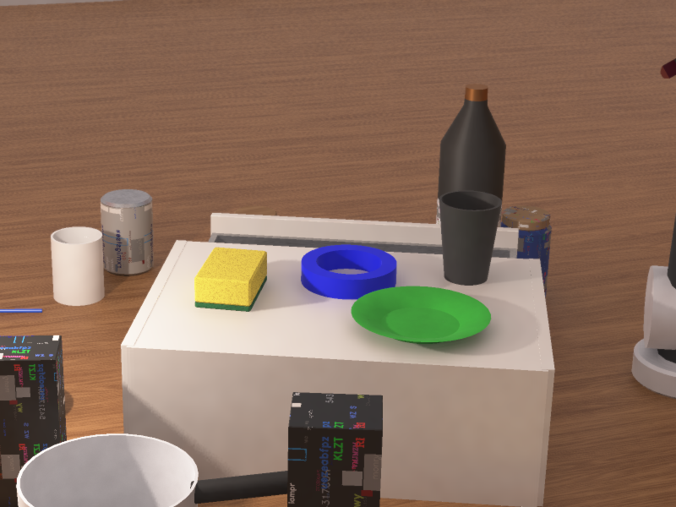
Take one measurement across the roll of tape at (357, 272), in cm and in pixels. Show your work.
True size ≈ 10.7 cm
Edge pixels: (301, 272), (395, 272)
Apparent size = 395 - 301 = 94 px
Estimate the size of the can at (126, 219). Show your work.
True size ≈ 12.5 cm
Edge pixels: (126, 189), (128, 275)
Apparent size = sqrt((128 - 126)^2 + (275 - 189)^2) = 86 px
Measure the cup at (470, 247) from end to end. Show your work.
True size ≈ 11.2 cm
Edge pixels: (470, 191), (470, 285)
Apparent size = 285 - 191 = 94 px
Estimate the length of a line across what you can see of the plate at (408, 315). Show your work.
True size ≈ 14.9 cm
Edge pixels: (351, 315), (490, 315)
Apparent size = 490 - 351 = 139 px
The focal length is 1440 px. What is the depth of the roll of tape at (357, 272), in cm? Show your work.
Depth = focal length * true size / apparent size = 1440 * 10.7 / 94 = 163.9 cm
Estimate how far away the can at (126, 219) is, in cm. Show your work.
Depth = focal length * true size / apparent size = 1440 * 12.5 / 86 = 209.3 cm
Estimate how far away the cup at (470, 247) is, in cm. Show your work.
Depth = focal length * true size / apparent size = 1440 * 11.2 / 94 = 171.6 cm
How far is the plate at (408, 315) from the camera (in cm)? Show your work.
Depth = focal length * true size / apparent size = 1440 * 14.9 / 139 = 154.4 cm
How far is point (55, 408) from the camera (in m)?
1.451
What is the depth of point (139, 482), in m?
1.459
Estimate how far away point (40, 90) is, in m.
3.025
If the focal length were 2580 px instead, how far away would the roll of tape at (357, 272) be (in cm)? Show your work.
Depth = focal length * true size / apparent size = 2580 * 10.7 / 94 = 293.7 cm
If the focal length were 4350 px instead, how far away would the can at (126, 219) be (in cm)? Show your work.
Depth = focal length * true size / apparent size = 4350 * 12.5 / 86 = 632.3 cm
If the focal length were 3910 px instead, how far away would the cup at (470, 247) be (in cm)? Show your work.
Depth = focal length * true size / apparent size = 3910 * 11.2 / 94 = 465.9 cm
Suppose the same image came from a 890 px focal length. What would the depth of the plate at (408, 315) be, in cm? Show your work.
Depth = focal length * true size / apparent size = 890 * 14.9 / 139 = 95.4 cm
